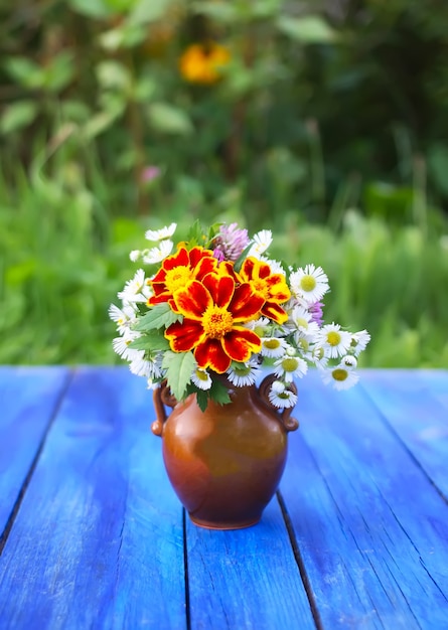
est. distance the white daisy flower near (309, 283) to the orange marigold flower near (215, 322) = 57 millimetres
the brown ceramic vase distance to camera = 738 millimetres
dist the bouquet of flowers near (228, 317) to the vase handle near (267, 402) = 71 millimetres
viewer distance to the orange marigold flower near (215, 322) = 706 millimetres
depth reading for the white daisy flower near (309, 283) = 727 millimetres
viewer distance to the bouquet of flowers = 706 millimetres
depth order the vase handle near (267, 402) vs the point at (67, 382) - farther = the point at (67, 382)
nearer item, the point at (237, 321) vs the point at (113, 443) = the point at (237, 321)
